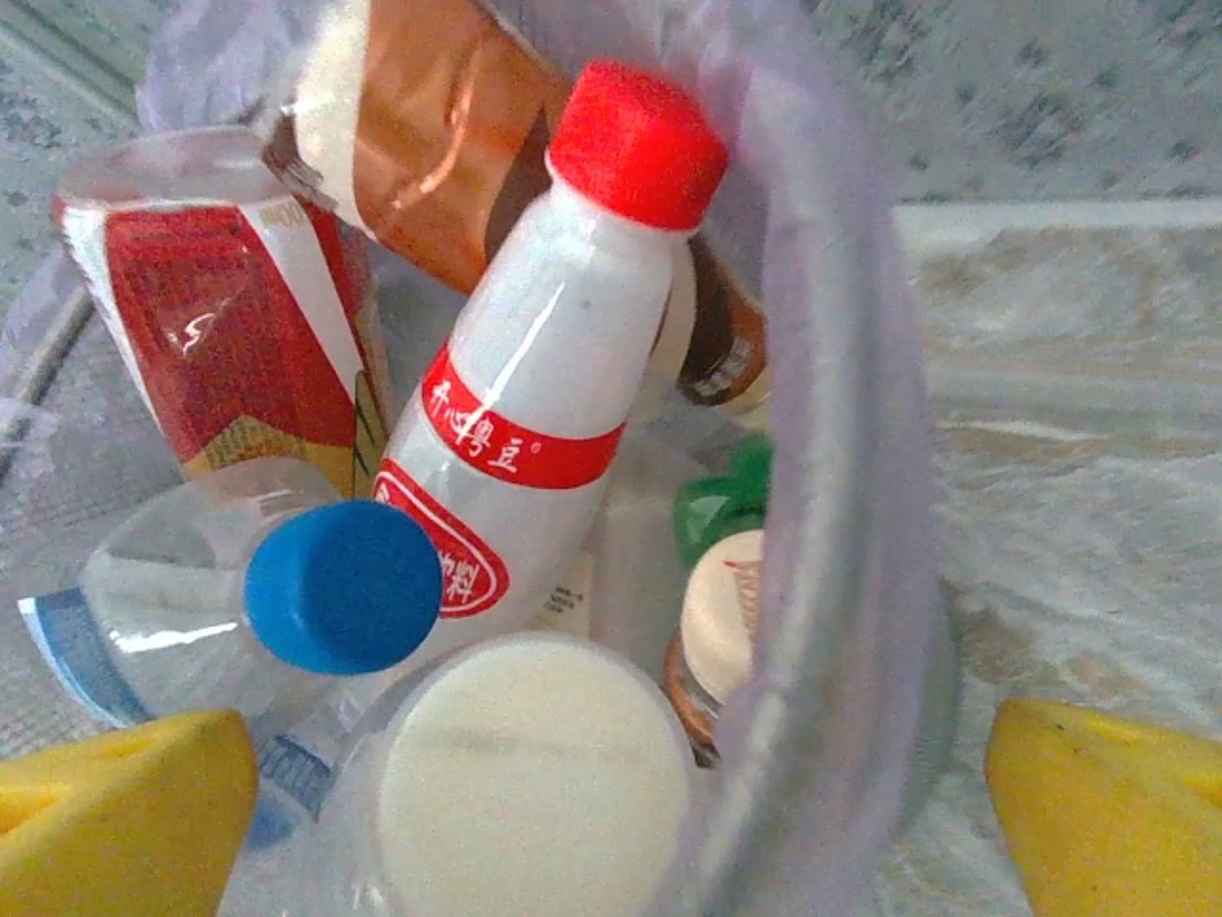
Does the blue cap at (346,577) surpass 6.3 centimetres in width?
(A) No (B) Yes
A

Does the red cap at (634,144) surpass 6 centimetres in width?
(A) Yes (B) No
B

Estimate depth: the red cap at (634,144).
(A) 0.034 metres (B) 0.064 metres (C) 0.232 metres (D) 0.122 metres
D

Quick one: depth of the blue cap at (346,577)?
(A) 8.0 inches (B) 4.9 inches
B

